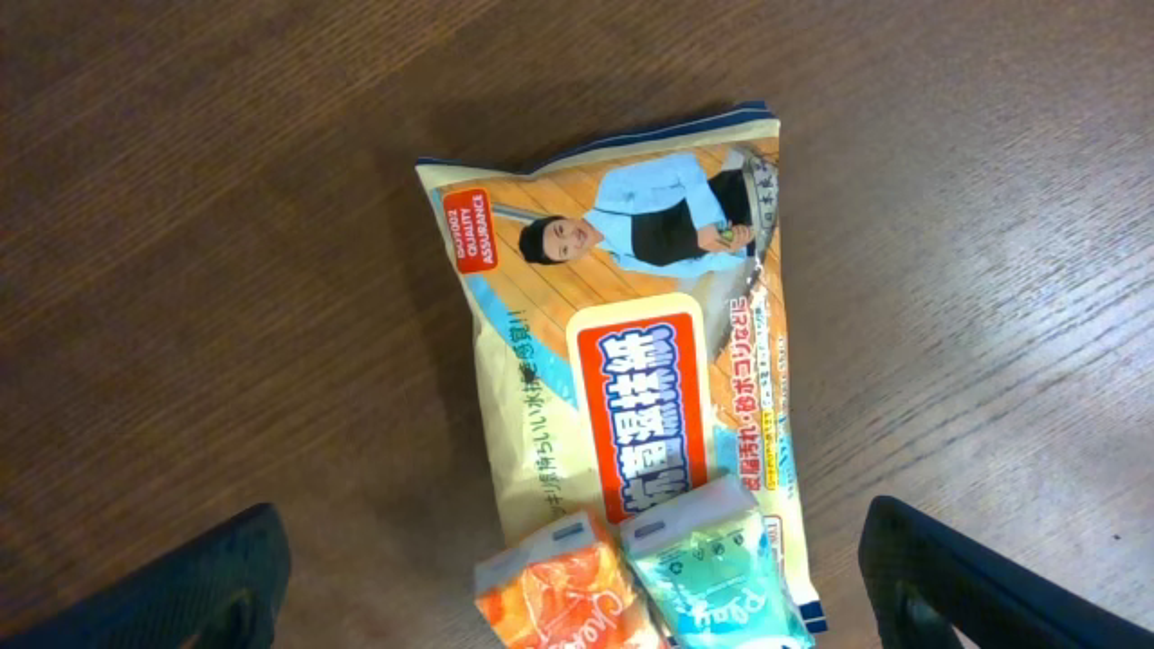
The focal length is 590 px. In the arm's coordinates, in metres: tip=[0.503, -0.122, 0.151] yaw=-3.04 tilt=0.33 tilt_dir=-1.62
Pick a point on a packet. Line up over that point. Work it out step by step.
Packet: pixel (622, 294)
Spot straight below the gripper: (559, 373)
Error right in the image ≈ 0.023 m
Error up in the image ≈ 0.029 m
Image right, in the arm's axes = (cos(yaw), sin(yaw)) = (cos(-3.04), sin(-3.04)) = (-0.995, -0.101)
Image up, in the arm's axes = (-sin(yaw), cos(yaw)) = (0.101, -0.995)
Move = error right × image right + error up × image up = 0.023 × (-0.995, -0.101) + 0.029 × (0.101, -0.995) = (-0.020, -0.031) m
Goal = tip + move = (0.503, -0.122) + (-0.020, -0.031) = (0.483, -0.153) m
Distance to move = √((-0.020)² + (-0.031)²) = 0.037 m
Already lined up (within 0.02 m)? 0.037 ≥ 0.02, so no
